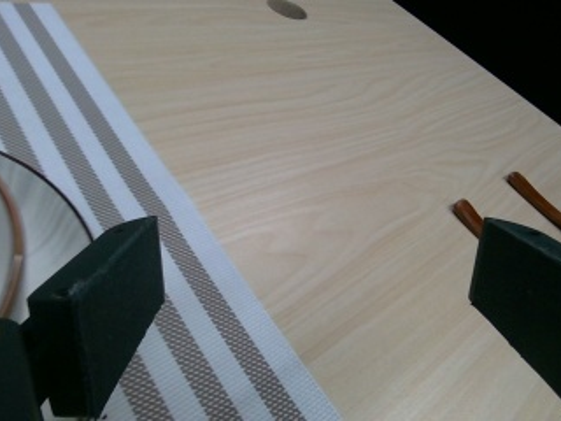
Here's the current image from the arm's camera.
How far from the camera would you say the spot at pixel (426,279) is? 238 mm.
What's the distance from my viewpoint to the spot at pixel (255,156)? 261 mm.
Is it the spot at pixel (246,313) or the spot at pixel (128,162) that's closer to the camera? The spot at pixel (246,313).
What's the distance between the spot at pixel (277,190) and the spot at pixel (128,162)? 92 mm.
